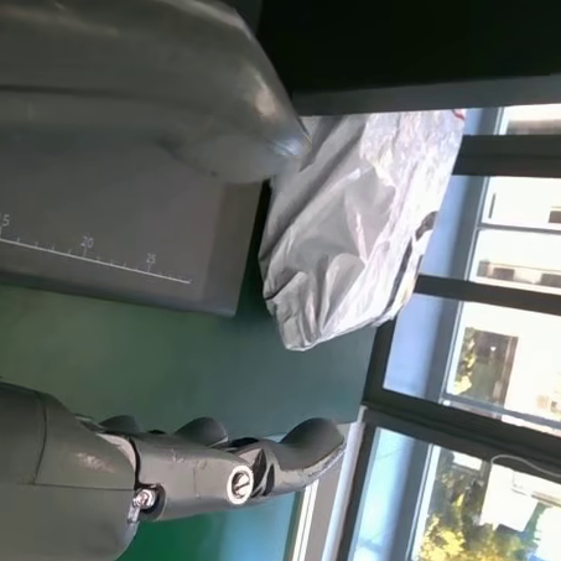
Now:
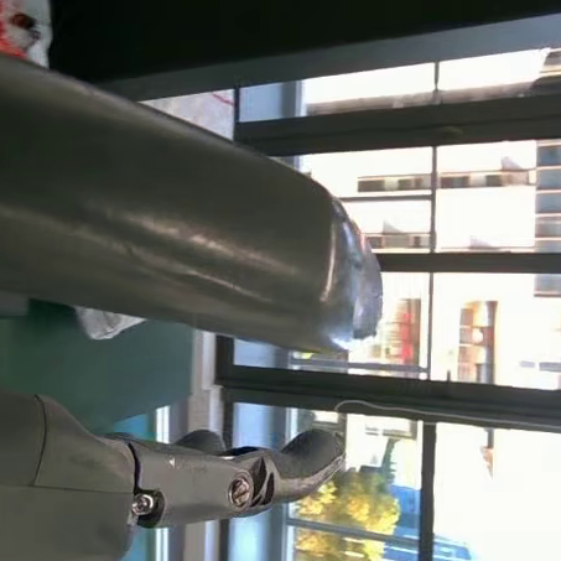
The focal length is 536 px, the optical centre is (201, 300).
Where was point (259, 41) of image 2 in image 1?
out of view
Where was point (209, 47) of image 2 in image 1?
[497, 63]
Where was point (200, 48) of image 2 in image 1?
[484, 64]
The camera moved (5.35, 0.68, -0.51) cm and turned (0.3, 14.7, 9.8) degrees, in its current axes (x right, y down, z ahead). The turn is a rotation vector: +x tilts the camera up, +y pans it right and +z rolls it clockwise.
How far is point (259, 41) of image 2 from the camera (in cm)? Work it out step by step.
Same point in image 1: out of view, so can't triangulate
Depth by eye ≈ 30.6 cm
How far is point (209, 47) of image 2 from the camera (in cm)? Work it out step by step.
Same point in image 1: (497, 63)
Lens distortion: small
Corrected for the turn = (497, 63) rotated by (-0.3, -14.7, -9.8) degrees = (298, 56)
Parallax in x = 298 − 209 = 89 px
Pixels from centre = 298 − 201 = 97 px
Depth = (focal length × move right − pixels from centre × move ahead) / parallax = (536 × 5.35 − 97 × (-0.51)) / 89 = (2867.6 − (-49.47)) / 89 = 2917.07 / 89 = 32.8 cm
